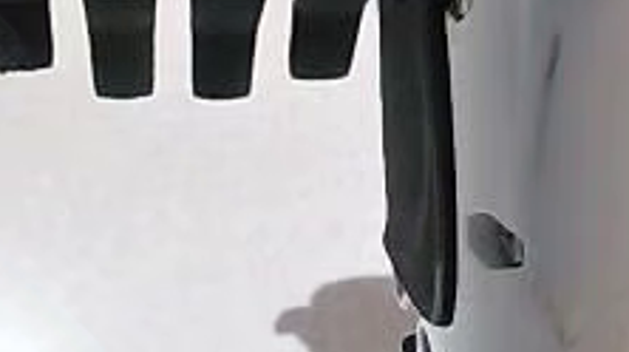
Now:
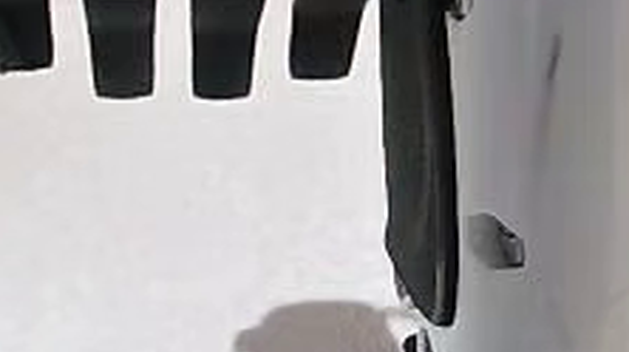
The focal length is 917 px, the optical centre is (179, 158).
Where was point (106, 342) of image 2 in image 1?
[200, 264]
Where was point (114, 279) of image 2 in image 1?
[208, 205]
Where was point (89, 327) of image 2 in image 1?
[183, 250]
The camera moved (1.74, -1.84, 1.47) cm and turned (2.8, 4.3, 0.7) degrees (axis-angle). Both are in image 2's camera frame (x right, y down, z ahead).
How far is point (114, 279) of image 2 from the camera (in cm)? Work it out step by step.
Same point in image 1: (208, 205)
Lens distortion: small
With the camera's turn undone = (208, 205) rotated by (-2.8, -4.3, -0.7) degrees = (140, 250)
Parallax in y = 250 - 279 = -29 px
Pixels from centre = 250 - 158 = 92 px
Depth = (focal length × move down - pixels from centre × move ahead) / parallax = (917 × (-1.84) - 92 × 1.47) / (-29) = (-1687.28 - 135.24) / (-29) = -1822.52 / (-29) = 62.8 cm
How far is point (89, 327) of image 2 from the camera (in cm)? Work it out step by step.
Same point in image 1: (183, 250)
Lens distortion: small
With the camera's turn undone = (183, 250) rotated by (-2.8, -4.3, -0.7) degrees = (115, 296)
Parallax in y = 296 - 327 = -31 px
Pixels from centre = 296 - 158 = 138 px
Depth = (focal length × move down - pixels from centre × move ahead) / parallax = (917 × (-1.84) - 138 × 1.47) / (-31) = (-1687.28 - 202.86) / (-31) = -1890.14 / (-31) = 61.0 cm
